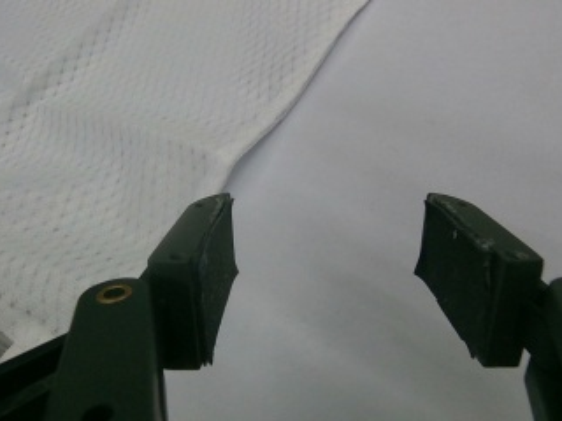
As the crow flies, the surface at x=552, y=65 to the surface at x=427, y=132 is 0.073 m.
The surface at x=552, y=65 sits 0.176 m from the camera.
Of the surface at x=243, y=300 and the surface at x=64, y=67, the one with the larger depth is the surface at x=64, y=67.
